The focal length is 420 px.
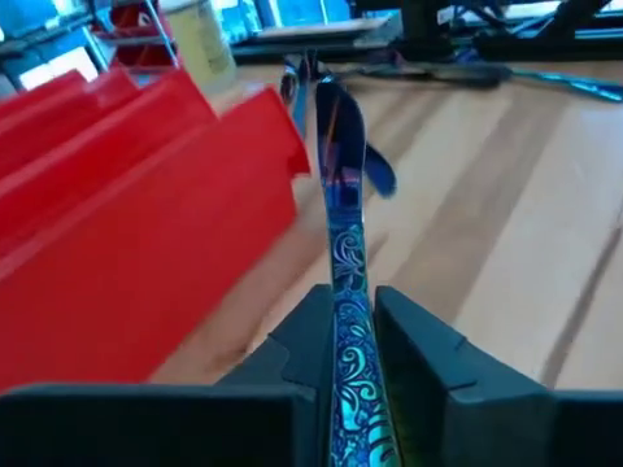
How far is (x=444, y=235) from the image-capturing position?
0.262 metres

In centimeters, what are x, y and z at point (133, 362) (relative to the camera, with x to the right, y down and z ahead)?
(-9.4, 6.8, 22.0)

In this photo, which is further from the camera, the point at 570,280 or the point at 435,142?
the point at 435,142

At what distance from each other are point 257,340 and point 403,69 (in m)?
0.364

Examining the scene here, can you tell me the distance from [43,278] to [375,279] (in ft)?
0.549

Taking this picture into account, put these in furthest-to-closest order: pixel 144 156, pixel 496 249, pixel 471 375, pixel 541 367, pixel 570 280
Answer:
1. pixel 144 156
2. pixel 496 249
3. pixel 570 280
4. pixel 541 367
5. pixel 471 375

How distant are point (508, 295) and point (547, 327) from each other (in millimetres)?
25

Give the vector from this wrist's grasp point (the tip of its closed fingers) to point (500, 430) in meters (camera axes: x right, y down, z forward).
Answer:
(0.011, 0.001, -0.064)

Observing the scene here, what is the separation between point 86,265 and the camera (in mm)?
186

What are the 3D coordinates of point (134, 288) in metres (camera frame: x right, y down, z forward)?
(-0.089, 0.028, 0.209)

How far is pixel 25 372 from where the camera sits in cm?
17.5

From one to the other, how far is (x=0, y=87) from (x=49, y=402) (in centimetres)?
316.1

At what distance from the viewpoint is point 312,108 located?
467mm

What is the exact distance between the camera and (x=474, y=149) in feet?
1.075

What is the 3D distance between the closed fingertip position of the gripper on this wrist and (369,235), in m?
0.174

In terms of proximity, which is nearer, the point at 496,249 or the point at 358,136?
the point at 358,136

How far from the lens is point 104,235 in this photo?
18.9 centimetres

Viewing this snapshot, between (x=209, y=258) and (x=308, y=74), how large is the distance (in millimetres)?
356

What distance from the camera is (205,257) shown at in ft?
0.801

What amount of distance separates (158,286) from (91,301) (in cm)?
3.7

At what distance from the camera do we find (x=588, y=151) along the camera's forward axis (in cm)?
29.2

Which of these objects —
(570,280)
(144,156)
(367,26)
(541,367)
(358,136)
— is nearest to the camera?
(358,136)

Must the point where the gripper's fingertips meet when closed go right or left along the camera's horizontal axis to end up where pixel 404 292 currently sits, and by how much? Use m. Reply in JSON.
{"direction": "right", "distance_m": 0.042}

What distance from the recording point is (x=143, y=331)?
221 mm

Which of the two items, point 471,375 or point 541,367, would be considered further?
point 541,367

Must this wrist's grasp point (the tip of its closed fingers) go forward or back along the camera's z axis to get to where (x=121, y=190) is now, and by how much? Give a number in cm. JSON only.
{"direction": "forward", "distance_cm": 8.1}

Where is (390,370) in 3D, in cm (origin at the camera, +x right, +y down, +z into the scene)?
(1.5, 2.7, 8.2)
